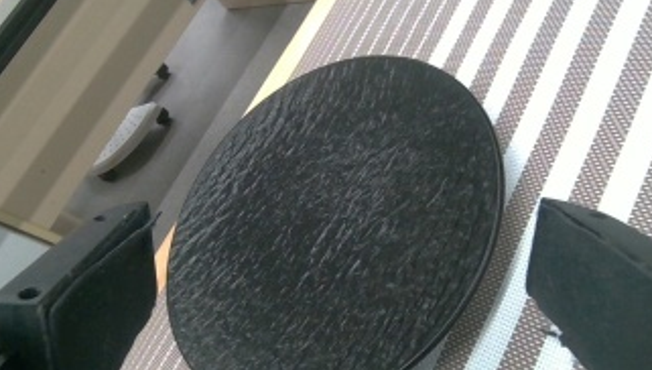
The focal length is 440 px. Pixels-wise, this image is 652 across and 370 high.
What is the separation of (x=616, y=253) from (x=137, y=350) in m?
0.297

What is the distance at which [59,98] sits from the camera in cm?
110.0

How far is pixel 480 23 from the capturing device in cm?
27.3

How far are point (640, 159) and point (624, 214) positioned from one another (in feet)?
0.084

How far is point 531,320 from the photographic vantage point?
0.178 meters

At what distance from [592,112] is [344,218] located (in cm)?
12.7

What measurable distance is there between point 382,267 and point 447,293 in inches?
1.55

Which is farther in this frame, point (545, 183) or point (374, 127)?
point (374, 127)

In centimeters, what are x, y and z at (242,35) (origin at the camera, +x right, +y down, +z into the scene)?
(-33.6, -59.8, 175.9)

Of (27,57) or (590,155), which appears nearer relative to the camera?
(590,155)

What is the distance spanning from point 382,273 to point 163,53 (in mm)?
1259

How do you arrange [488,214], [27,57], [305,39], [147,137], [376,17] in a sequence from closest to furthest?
1. [488,214]
2. [376,17]
3. [305,39]
4. [27,57]
5. [147,137]

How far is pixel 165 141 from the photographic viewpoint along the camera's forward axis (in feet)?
5.495

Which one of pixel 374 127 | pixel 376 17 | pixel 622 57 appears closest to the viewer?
pixel 622 57

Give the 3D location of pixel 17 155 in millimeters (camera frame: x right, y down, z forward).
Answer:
(-778, -75, 1055)

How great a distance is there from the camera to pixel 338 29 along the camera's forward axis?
351 millimetres

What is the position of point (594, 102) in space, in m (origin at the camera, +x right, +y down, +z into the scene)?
(0.122, -0.038, 0.210)

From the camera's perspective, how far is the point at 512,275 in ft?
0.625

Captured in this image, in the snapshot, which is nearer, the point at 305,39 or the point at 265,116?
the point at 265,116

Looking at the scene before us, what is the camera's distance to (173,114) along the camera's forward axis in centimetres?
174.7

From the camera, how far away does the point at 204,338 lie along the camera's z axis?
235 mm

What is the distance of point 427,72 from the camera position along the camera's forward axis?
0.795 ft

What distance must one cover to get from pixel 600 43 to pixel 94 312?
0.248 metres
